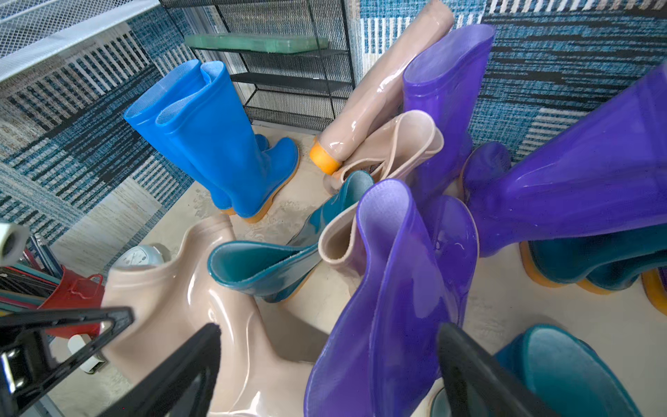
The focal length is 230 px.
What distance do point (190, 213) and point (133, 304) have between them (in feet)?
1.336

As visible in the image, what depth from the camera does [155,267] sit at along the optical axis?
0.245 metres

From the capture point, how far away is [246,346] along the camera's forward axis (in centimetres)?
27.7

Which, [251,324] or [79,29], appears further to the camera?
[79,29]

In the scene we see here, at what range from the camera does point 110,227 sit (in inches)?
21.58

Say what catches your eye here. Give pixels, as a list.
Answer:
- short purple boot (389, 289)

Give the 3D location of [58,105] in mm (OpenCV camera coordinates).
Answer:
(-500, -174, 432)

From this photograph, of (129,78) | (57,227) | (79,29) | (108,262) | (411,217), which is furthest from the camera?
(108,262)

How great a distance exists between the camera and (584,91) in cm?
40.4

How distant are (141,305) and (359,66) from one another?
560mm

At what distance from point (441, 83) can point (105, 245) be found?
744mm

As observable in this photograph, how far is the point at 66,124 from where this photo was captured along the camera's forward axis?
0.446 meters

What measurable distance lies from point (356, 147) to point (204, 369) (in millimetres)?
378

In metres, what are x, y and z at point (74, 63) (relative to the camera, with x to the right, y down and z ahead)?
(-0.476, -0.248, 0.436)

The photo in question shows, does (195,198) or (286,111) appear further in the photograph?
(286,111)

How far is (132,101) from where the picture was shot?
52.8 cm

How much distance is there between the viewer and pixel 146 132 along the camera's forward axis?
0.358 m

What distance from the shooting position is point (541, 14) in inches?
14.21
